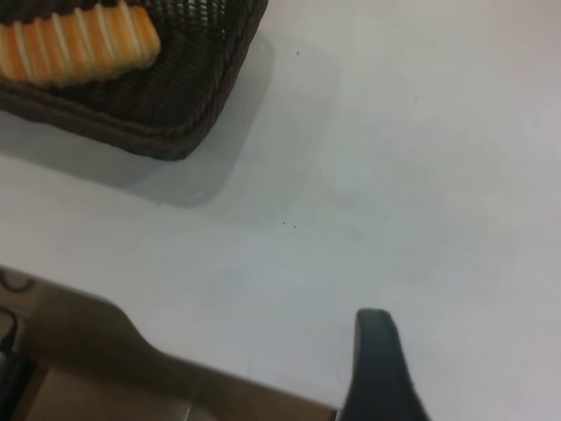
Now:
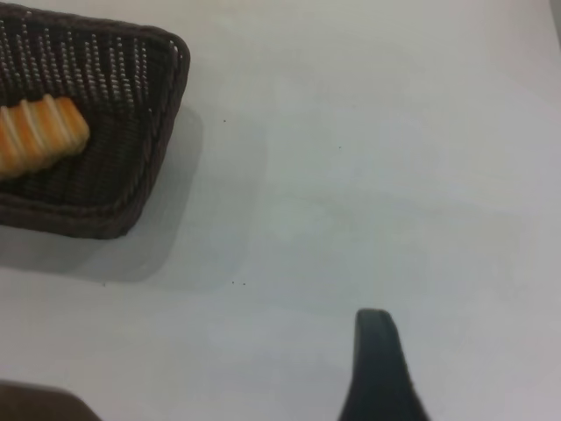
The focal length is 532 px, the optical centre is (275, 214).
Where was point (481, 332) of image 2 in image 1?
[533, 314]
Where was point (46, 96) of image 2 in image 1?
[121, 3]
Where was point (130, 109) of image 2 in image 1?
[203, 27]
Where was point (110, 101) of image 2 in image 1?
[184, 16]
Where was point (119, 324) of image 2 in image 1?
[168, 246]
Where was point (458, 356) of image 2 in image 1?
[504, 334]
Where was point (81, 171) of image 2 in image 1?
[147, 87]
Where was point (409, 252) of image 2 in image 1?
[472, 219]
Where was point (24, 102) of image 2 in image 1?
[98, 6]
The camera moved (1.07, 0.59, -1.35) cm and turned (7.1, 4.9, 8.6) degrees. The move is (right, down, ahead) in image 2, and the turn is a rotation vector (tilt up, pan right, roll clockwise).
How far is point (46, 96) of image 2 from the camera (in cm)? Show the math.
Same point in image 1: (121, 3)
Lens distortion: small
Without the rotation = (121, 3) rotated by (-7.1, -4.9, -8.6) degrees = (52, 99)
Shift in x = 52 - 46 = 6 px, too small to triangulate
Depth by eye ≈ 47.2 cm
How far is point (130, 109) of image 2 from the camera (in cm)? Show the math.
Same point in image 1: (203, 27)
Lens distortion: small
Without the rotation = (203, 27) rotated by (-7.1, -4.9, -8.6) degrees = (137, 111)
Shift in x = 137 - 130 = 7 px, too small to triangulate
Depth by eye ≈ 51.6 cm
